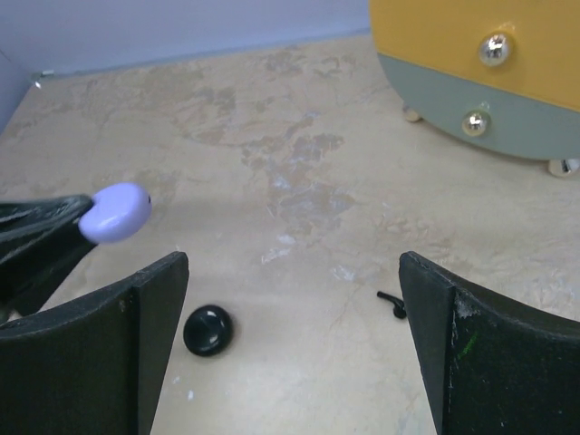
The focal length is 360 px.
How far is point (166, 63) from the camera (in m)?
0.580
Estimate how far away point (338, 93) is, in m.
0.452
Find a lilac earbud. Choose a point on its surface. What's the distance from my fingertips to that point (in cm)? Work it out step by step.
Where the fingertips would meet: pixel (293, 260), depth ≈ 15.0 cm
Lilac earbud: pixel (120, 212), depth ≈ 23.2 cm
Ahead = object depth − fingertip depth = 23.2 − 15.0 = 8.2 cm
Right of the fingertips ≈ -11.4 cm
Down from the fingertips ≈ -2.2 cm
Distance = √(ahead² + right² + down²) = √(8.2² + (-11.4)² + (-2.2)²) = 14.2 cm
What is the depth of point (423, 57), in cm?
30.1
